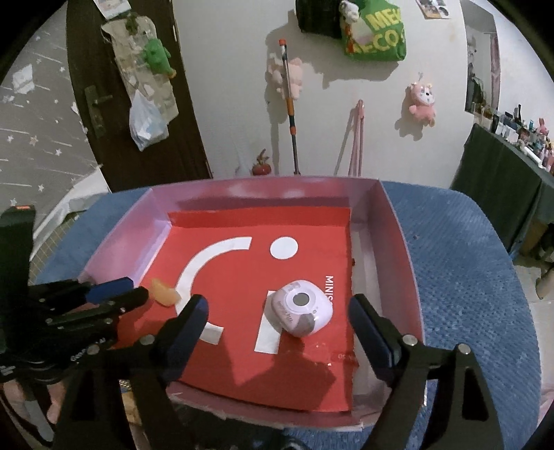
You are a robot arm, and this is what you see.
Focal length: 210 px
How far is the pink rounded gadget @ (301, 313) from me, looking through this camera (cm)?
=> 16.3
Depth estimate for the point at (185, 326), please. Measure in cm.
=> 8.4
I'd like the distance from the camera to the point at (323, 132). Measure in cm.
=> 114.7
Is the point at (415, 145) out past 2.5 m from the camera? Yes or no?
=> No
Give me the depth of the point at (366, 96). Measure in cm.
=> 90.6
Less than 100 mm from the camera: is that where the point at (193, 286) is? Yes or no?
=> No
